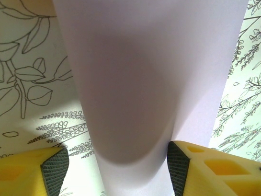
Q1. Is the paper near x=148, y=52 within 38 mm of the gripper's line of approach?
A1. no

